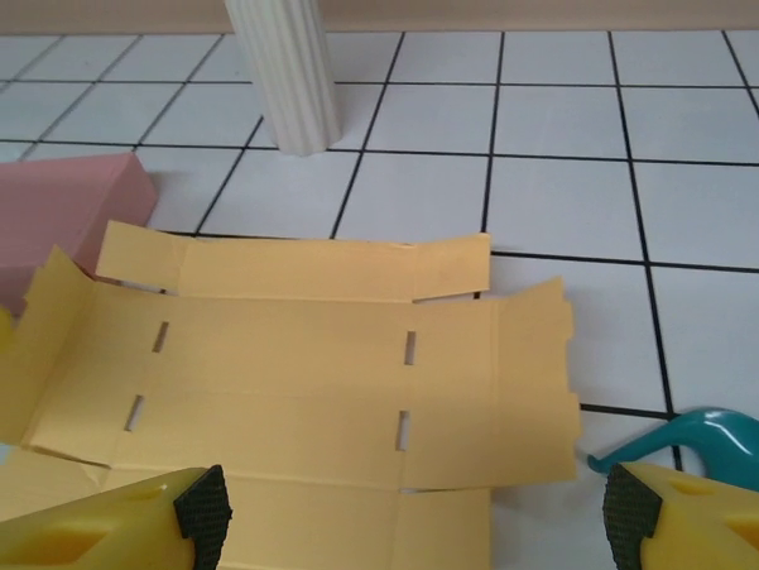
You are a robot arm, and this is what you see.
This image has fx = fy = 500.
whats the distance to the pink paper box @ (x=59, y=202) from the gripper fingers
Approximately 0.331 m.

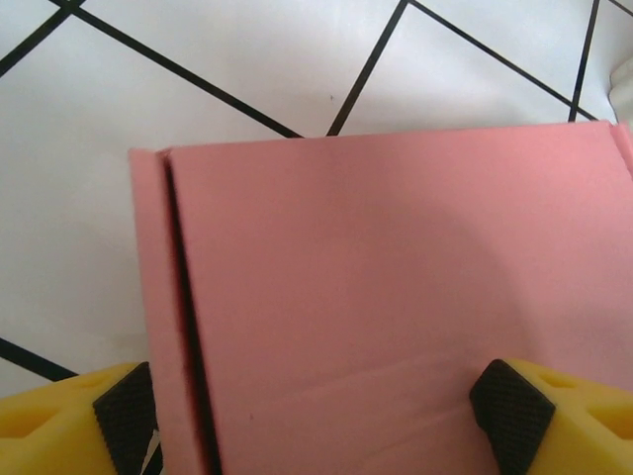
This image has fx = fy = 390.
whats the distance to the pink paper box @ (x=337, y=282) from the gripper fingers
Approximately 0.026 m.

